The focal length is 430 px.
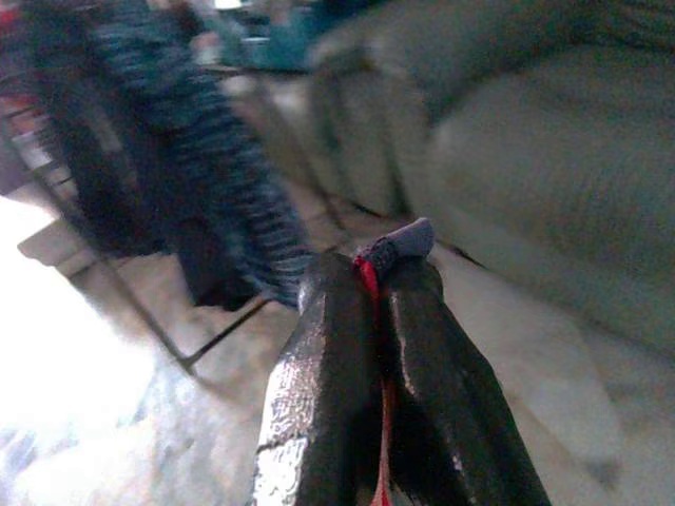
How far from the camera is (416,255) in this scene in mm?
90

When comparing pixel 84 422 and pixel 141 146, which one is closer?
pixel 141 146

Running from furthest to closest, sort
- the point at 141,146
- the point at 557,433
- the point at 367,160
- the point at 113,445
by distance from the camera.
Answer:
1. the point at 367,160
2. the point at 113,445
3. the point at 557,433
4. the point at 141,146

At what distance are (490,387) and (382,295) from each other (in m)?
0.026

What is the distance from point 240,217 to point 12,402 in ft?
3.027

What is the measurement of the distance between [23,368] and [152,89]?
100.3 centimetres

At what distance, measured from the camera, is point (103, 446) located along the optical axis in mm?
848

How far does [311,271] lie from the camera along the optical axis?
84 millimetres

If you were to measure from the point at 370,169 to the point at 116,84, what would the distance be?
711 mm

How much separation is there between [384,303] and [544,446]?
785 mm

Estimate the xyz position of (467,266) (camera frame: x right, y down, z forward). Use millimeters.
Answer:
(299, 37, 990)

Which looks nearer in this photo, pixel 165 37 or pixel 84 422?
pixel 165 37

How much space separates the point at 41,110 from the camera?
0.385 metres

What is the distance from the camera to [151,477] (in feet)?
2.578

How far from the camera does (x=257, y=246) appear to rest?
492mm

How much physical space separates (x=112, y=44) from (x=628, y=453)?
35.39 inches

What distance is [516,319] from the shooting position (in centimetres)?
87.9

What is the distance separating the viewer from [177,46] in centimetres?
41.5

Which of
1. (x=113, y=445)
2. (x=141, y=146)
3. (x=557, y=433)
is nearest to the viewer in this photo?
(x=141, y=146)

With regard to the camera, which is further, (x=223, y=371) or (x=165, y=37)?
(x=223, y=371)

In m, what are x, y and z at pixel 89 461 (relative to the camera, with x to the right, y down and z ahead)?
(-0.496, 0.418, 0.833)

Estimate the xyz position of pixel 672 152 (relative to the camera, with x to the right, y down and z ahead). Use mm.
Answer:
(450, -133, 569)

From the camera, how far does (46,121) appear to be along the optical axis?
390 mm
